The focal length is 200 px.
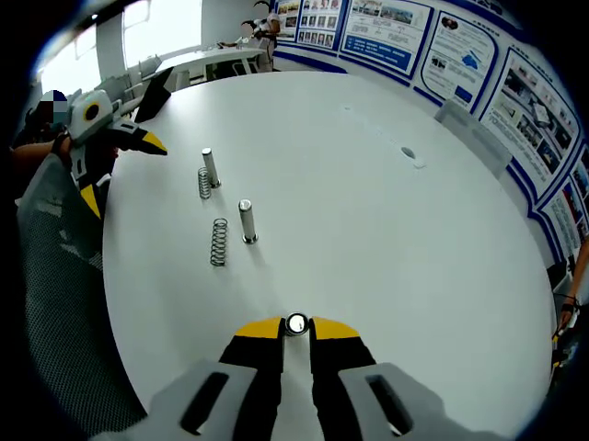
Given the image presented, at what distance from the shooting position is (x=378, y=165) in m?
0.316

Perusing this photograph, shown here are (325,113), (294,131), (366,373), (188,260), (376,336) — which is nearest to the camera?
(366,373)

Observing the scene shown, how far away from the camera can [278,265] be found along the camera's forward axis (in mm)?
197

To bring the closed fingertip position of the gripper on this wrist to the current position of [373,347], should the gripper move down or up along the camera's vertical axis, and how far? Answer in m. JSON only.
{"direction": "down", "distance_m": 0.060}

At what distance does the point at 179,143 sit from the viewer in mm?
296

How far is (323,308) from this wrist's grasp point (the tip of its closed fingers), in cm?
5.9

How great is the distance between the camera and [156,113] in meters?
0.380

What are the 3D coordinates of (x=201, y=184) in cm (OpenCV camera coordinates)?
(-13.3, -5.9, 24.0)

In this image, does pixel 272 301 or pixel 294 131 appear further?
pixel 294 131

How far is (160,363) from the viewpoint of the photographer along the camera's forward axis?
4.70 inches

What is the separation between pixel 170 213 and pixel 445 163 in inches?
24.05

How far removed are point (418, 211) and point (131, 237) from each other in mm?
422

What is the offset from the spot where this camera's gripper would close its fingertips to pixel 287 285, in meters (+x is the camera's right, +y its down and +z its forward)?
(-0.014, -0.004, 0.061)

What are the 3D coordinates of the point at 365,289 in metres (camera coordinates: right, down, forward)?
(0.073, 0.067, 0.192)

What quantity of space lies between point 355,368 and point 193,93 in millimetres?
741

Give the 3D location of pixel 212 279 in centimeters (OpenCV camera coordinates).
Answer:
(-8.7, 5.3, 17.9)

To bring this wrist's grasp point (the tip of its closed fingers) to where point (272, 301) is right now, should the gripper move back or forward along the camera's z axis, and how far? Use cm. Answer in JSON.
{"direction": "forward", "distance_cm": 5.1}

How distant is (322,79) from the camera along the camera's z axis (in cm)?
63.6

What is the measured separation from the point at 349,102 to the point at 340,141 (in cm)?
27.7

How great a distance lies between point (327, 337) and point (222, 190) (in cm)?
22.3

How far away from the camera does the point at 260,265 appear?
194 mm

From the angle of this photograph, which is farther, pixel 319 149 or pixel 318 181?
pixel 319 149

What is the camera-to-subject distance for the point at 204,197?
0.232m

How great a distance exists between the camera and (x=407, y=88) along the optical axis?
1.444 meters

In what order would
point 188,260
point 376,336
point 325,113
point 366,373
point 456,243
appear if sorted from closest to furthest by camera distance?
point 366,373, point 376,336, point 188,260, point 456,243, point 325,113

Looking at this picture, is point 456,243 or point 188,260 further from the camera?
point 456,243

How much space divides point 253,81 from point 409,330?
0.783m
